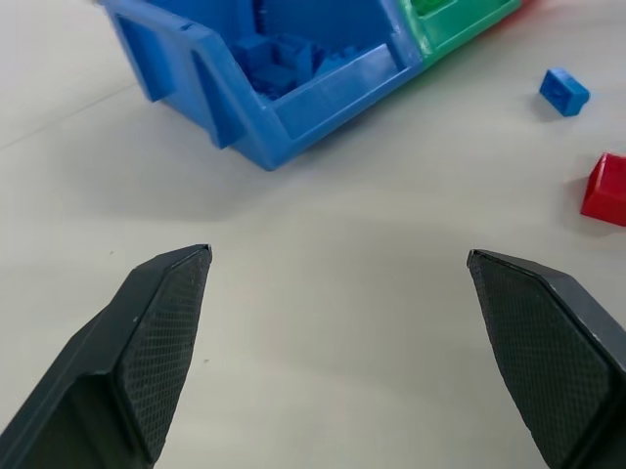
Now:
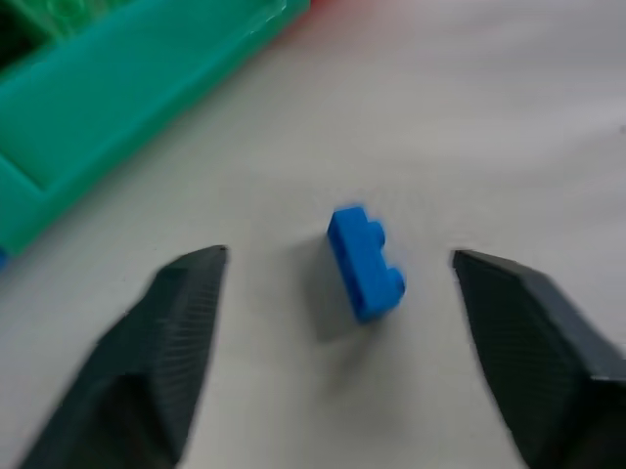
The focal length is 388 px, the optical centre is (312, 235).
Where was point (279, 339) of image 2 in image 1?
[559, 120]
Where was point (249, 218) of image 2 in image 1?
[526, 86]
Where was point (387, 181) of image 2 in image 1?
[602, 72]
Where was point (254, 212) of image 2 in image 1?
[527, 84]
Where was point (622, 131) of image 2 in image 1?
out of view
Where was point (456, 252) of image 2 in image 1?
on the gripper
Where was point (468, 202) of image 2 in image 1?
out of view
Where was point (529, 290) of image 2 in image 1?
on the gripper
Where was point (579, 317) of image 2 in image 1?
on the gripper
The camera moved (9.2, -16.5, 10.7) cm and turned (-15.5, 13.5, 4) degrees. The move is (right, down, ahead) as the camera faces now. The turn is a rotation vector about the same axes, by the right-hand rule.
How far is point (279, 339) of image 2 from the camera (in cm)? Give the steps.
Same point in image 1: (559, 120)
Lens distortion: small
With the camera's turn undone = (559, 120) rotated by (15.5, -13.5, -4) degrees = (455, -1)
Disparity in y = -1 - 339 = -340 px
Pixels from centre = -1 - 235 = -236 px
Depth = (focal length · move down - pixels from centre · move ahead) / disparity = (388 · (-16.5) - (-236) · 10.7) / (-340) = (-6402 - (-2525.2)) / (-340) = -3876.8 / (-340) = 11.4 cm
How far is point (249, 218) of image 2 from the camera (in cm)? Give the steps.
Same point in image 1: (526, 86)
Lens distortion: small
With the camera's turn undone = (526, 86) rotated by (15.5, -13.5, -4) degrees = (426, -42)
Disparity in y = -42 - 218 = -260 px
Pixels from centre = -42 - 235 = -277 px
Depth = (focal length · move down - pixels from centre · move ahead) / disparity = (388 · (-16.5) - (-277) · 10.7) / (-260) = (-6402 - (-2963.9)) / (-260) = -3438.1 / (-260) = 13.2 cm
